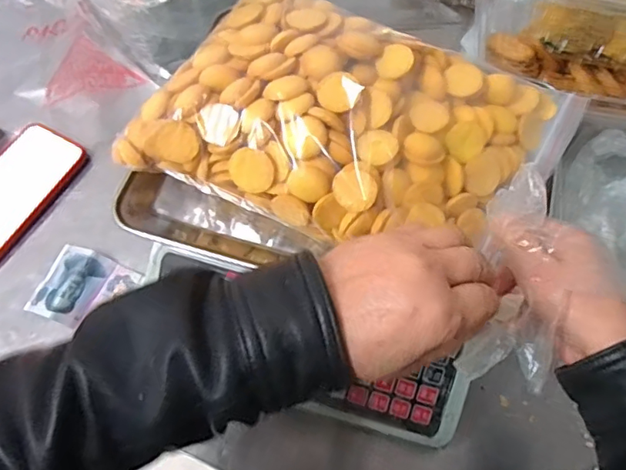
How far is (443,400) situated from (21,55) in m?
0.61

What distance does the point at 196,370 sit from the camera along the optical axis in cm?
22.9

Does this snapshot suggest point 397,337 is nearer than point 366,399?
Yes

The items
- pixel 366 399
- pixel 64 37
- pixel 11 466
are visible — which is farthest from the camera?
pixel 64 37

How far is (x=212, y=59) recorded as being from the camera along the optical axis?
1.226 feet

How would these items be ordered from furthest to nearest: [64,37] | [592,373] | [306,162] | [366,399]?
[64,37] > [366,399] > [306,162] > [592,373]

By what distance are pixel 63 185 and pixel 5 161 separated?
0.214 ft

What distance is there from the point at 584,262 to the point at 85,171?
50.6cm

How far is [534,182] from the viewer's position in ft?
1.10

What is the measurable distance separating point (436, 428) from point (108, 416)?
0.942ft

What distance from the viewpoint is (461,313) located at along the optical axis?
0.776 ft

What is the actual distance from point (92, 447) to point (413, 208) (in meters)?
0.22

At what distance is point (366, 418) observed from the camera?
0.45 m

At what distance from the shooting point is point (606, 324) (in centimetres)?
28.4

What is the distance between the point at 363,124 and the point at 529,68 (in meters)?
0.31

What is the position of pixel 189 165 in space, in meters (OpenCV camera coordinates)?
(-0.087, -0.050, 0.384)

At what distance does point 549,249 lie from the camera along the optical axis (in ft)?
1.02

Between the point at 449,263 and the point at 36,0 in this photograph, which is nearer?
the point at 449,263

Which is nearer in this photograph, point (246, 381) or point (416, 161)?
point (246, 381)

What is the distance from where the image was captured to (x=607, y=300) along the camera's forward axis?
0.947 ft

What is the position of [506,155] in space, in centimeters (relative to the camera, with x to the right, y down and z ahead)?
(14.5, -5.9, 37.9)

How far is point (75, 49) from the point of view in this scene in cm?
61.7

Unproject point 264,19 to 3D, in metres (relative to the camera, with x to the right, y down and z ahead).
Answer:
(-0.036, -0.163, 0.390)
